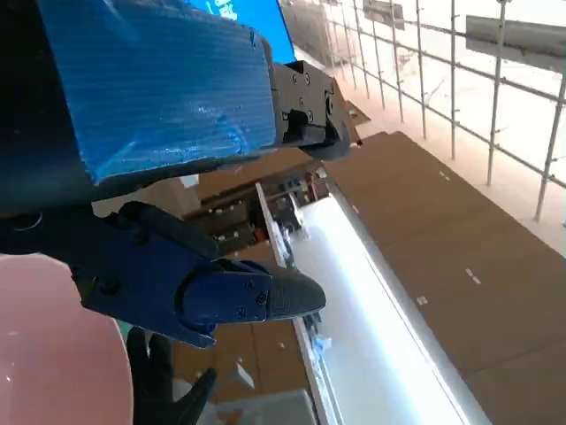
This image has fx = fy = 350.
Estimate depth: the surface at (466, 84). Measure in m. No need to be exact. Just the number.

3.10

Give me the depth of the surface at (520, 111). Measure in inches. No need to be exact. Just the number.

105

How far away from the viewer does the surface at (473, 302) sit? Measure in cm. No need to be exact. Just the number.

185

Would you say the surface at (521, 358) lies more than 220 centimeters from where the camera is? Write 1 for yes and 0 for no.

0

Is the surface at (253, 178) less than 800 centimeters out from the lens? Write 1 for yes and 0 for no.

1

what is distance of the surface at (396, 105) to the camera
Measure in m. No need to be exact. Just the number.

4.25

